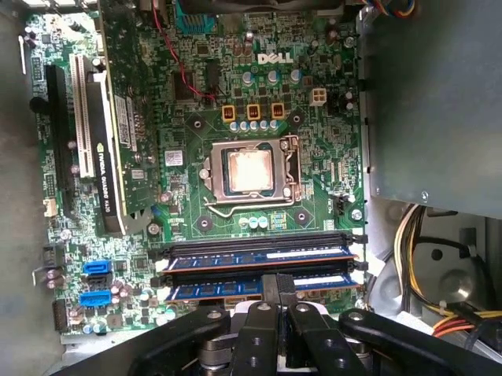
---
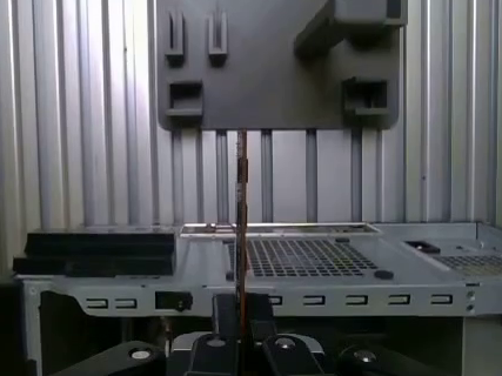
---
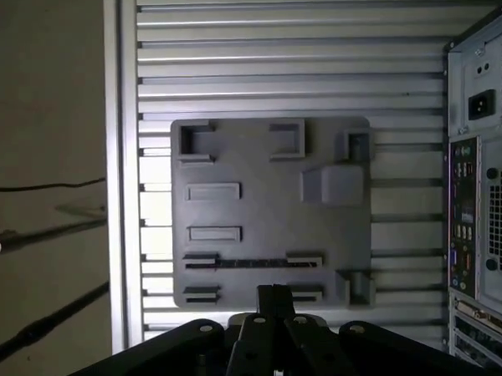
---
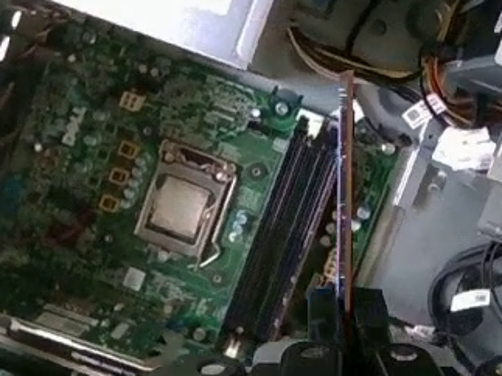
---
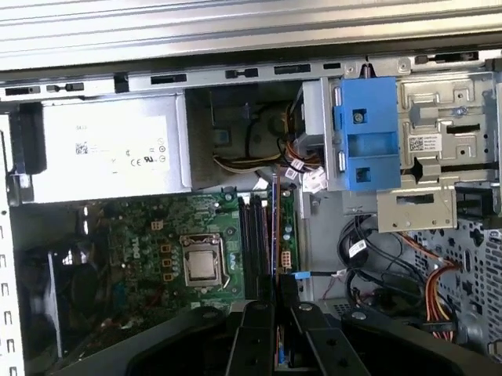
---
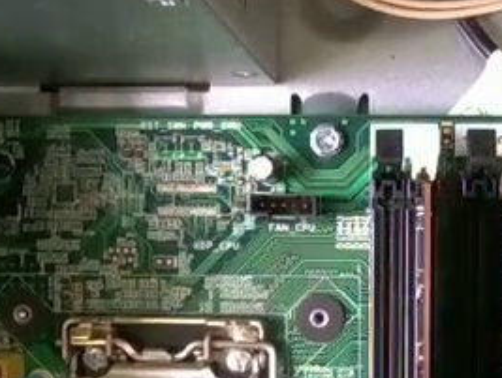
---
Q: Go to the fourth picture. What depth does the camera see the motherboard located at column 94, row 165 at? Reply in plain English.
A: It's roughly 40.8 cm from the lens.
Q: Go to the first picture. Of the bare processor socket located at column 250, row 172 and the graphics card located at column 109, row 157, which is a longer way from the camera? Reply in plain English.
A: Farther: the bare processor socket
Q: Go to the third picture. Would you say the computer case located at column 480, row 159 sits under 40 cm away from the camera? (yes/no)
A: yes
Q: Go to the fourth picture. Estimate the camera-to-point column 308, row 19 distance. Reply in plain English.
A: I'd estimate 38.7 cm.
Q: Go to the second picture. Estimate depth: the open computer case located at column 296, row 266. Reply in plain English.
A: 28.3 cm, roughly.
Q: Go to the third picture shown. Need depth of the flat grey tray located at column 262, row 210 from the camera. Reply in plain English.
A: The camera is 35.9 cm from the flat grey tray located at column 262, row 210.
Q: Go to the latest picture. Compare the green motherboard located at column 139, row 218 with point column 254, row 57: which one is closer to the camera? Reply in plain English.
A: Point column 254, row 57 is nearer.
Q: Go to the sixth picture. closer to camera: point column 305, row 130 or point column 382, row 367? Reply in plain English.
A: Point column 382, row 367, I think.
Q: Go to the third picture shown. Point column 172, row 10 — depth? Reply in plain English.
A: About 36.8 cm from the camera.
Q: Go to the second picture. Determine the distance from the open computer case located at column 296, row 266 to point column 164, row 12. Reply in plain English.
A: 24.1 cm or so.
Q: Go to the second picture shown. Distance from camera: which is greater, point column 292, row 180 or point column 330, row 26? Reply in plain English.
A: Farther: point column 292, row 180
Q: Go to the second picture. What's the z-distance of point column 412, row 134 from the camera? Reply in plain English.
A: 41.8 cm, roughly.
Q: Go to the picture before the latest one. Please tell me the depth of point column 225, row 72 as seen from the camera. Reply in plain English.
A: It's about 22.9 cm away.
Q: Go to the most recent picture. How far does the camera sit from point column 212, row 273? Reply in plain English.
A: The camera is 18.6 cm from point column 212, row 273.
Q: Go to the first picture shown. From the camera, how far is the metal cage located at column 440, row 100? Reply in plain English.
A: Its depth is about 15.9 cm.
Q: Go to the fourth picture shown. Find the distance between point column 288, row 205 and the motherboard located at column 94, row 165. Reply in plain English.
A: About 12.9 cm apart.
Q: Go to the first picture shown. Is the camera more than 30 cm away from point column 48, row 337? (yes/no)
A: no
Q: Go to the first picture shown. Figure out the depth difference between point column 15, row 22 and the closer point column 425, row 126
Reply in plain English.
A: Depth difference is 4.7 cm.
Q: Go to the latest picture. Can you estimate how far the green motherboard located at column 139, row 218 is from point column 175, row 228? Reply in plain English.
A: About 0.9 cm apart.
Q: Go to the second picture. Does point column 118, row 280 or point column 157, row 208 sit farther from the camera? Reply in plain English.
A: Point column 157, row 208 is the more distant one.
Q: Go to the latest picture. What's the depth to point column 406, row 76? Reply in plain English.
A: Estimated at 18.7 cm.
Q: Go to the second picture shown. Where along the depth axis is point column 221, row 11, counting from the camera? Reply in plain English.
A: Looks like 38.6 cm.
